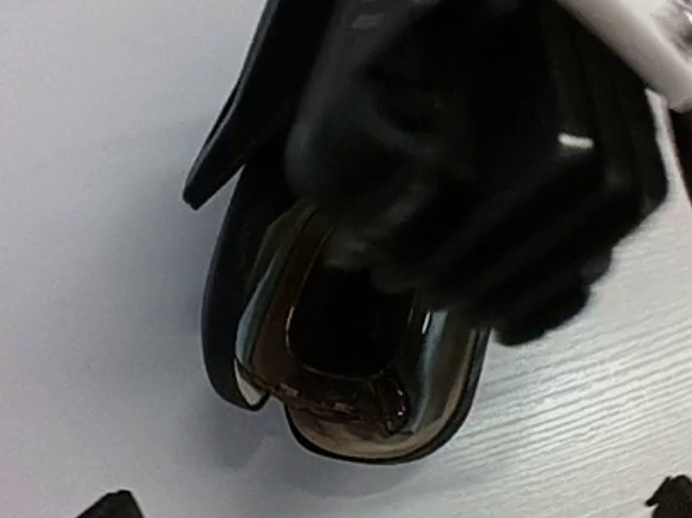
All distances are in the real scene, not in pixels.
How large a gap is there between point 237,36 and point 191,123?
0.195 ft

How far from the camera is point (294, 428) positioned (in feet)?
0.555

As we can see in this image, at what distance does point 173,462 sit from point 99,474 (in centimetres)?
2.8

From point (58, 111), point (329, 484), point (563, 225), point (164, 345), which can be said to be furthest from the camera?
point (58, 111)

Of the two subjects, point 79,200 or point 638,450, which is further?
point 79,200

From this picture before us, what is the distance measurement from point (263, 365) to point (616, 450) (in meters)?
0.116

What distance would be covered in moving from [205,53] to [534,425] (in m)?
0.225

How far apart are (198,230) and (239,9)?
138 millimetres

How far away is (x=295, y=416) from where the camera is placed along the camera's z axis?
163mm

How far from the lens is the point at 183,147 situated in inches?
9.59

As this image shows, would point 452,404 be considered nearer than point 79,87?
Yes

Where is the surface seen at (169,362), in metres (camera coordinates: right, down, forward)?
(-0.062, 0.037, 0.198)

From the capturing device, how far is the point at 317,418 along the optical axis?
15.8 centimetres

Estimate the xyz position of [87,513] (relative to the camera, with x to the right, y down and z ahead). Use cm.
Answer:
(-4.3, 4.2, 8.4)

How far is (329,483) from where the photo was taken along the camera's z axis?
0.175 meters

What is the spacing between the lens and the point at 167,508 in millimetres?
173

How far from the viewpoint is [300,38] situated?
115 mm

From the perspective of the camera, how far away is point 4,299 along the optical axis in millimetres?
215

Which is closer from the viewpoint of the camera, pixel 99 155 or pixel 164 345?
pixel 164 345

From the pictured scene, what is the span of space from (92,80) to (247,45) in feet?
0.274

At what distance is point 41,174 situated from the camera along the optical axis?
9.63 inches

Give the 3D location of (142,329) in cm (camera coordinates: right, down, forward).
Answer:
(-7.5, 2.6, 20.5)

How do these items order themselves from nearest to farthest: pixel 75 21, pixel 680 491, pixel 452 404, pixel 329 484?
pixel 680 491, pixel 452 404, pixel 329 484, pixel 75 21
